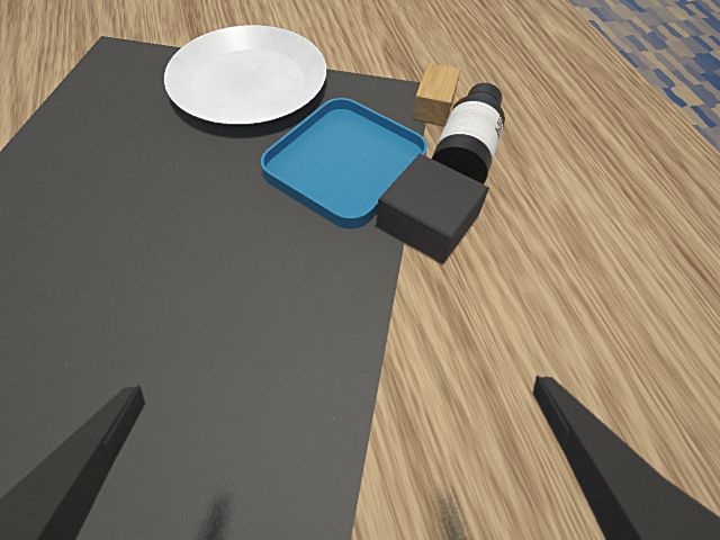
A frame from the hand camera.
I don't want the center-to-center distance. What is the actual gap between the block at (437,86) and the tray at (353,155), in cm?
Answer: 2.6
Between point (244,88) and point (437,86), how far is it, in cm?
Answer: 17.7
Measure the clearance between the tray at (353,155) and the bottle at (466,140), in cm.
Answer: 0.9
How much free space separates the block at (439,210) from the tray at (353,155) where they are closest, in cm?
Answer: 0.5
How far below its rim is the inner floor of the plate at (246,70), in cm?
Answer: 1.3
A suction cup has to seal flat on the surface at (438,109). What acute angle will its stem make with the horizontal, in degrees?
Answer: 0
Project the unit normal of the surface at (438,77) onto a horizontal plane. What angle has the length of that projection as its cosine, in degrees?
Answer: 90
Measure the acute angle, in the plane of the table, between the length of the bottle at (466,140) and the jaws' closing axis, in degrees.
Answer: 67
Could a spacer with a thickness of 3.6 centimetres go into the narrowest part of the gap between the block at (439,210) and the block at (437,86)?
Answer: yes
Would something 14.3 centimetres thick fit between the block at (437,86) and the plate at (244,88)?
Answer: no
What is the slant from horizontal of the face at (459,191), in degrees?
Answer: 0
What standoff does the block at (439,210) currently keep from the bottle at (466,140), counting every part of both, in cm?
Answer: 0.6
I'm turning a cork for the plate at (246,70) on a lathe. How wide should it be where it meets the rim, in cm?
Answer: 14.5
